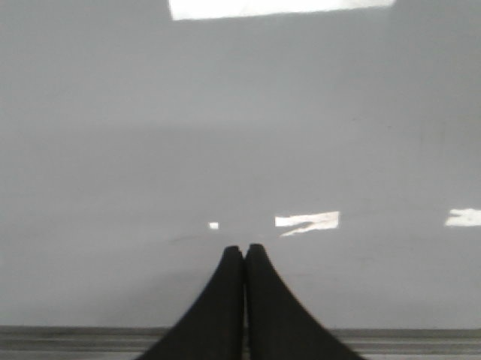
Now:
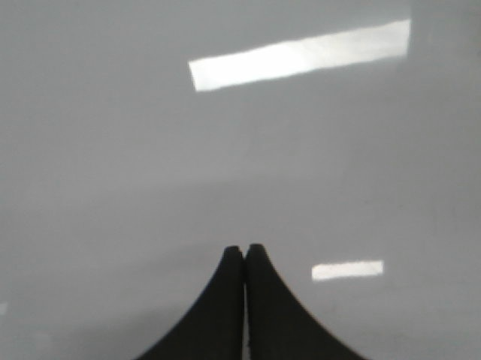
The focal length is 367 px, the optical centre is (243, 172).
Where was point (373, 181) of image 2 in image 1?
[364, 104]
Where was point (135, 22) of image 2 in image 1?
out of view
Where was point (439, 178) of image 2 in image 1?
[431, 107]
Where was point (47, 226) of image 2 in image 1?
out of view
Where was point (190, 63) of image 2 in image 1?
out of view
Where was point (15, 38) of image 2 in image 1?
out of view
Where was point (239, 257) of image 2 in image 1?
on the gripper
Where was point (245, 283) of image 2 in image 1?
on the gripper
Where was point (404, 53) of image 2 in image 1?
out of view
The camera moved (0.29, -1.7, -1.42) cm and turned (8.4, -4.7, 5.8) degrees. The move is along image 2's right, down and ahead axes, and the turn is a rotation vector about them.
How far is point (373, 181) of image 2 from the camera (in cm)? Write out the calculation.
Same point in image 1: (364, 104)
Lens distortion: small
Corrected for the turn = (364, 104) rotated by (-8.4, 4.7, -5.8) degrees = (391, 144)
Disparity in y = 144 - 181 = -37 px
Pixels from centre = 144 - 172 = -28 px
Depth = (focal length · move down - pixels from centre · move ahead) / disparity = (367 · (-1.7) - (-28) · (-1.42)) / (-37) = (-623.9 - 39.76) / (-37) = -663.66 / (-37) = 17.9 cm
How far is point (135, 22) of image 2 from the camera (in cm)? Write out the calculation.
Same point in image 1: out of view, so can't triangulate
Estimated depth ≈ 21.0 cm
